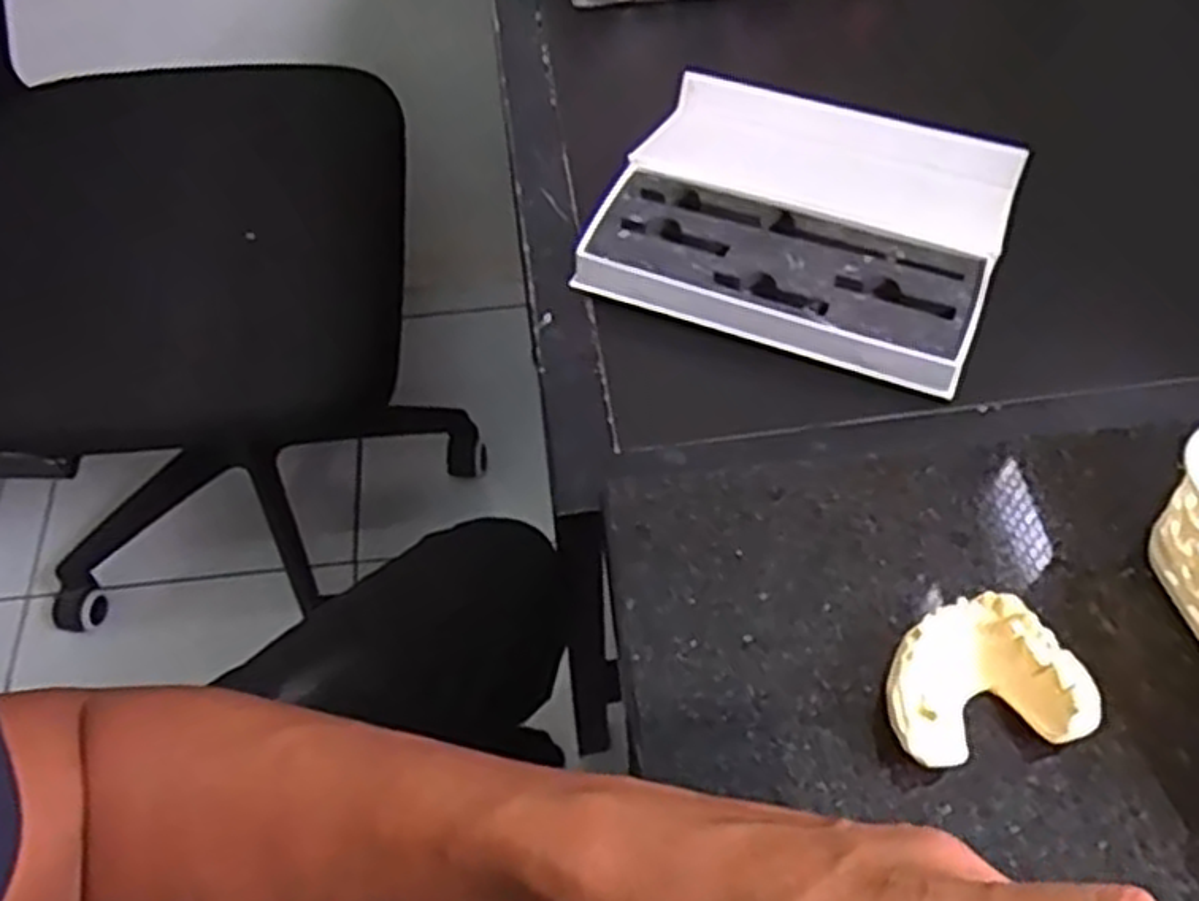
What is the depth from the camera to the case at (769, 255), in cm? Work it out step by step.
Edge pixels: (613, 180), (988, 293)
Actual span parallel to the image plane ≈ 22.8 cm
Span in the image = √((988 - 613)² + (293 - 180)²) = 392 px
Focal length ≈ 1010 px
Distance from the camera = focal length × actual span / span in the image = 1010 × 22.8 / 392 = 58.7 cm
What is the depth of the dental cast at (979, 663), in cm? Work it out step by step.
Edge pixels: (884, 694), (1101, 694)
Actual span parallel to the image plane ≈ 7.7 cm
Span in the image = 1101 - 884 = 217 px
Distance from the camera = focal length × actual span / span in the image = 1010 × 7.7 / 217 = 35.8 cm
